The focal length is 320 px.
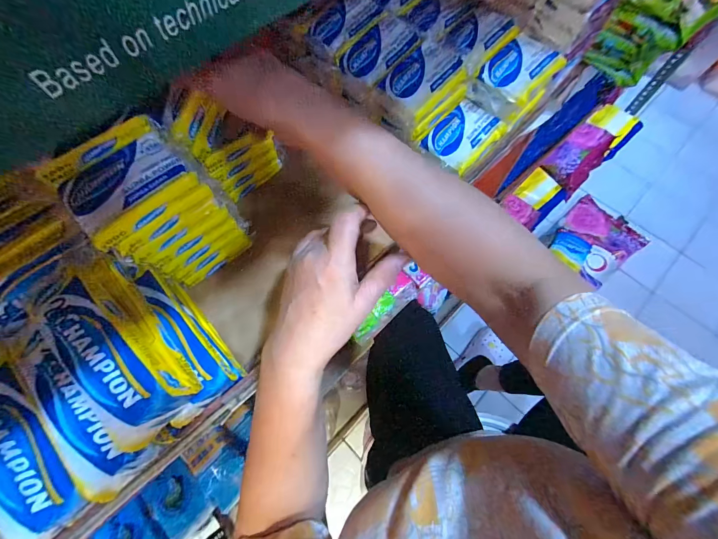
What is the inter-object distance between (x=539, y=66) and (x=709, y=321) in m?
1.37

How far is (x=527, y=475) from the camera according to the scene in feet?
0.76

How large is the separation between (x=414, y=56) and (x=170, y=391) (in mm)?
383

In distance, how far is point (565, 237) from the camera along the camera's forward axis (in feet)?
3.50

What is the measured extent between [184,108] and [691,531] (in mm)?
405

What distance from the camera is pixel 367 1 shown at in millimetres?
373

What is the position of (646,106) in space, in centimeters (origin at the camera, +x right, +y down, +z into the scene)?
(120.1, -68.0, 135.4)

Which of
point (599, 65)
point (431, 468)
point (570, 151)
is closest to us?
point (431, 468)

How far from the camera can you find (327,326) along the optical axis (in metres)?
0.25

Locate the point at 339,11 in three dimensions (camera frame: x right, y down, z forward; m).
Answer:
(-0.022, -0.293, 0.369)

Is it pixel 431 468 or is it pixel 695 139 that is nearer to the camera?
pixel 431 468

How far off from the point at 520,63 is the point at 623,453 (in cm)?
36.4

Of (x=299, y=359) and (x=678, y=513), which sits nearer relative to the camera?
(x=678, y=513)

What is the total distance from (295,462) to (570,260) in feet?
3.58

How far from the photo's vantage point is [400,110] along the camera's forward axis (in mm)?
333

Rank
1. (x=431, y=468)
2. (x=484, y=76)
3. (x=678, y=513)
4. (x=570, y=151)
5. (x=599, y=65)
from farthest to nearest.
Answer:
(x=570, y=151), (x=599, y=65), (x=484, y=76), (x=431, y=468), (x=678, y=513)

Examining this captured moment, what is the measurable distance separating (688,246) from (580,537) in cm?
146.1

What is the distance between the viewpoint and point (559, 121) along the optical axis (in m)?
0.67

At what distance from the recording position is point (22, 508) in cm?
21.8

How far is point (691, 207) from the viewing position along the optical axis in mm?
1216

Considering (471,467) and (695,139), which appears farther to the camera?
(695,139)

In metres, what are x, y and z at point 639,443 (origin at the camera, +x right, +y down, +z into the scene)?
(0.135, 0.084, 0.156)

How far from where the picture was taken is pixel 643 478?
0.514ft
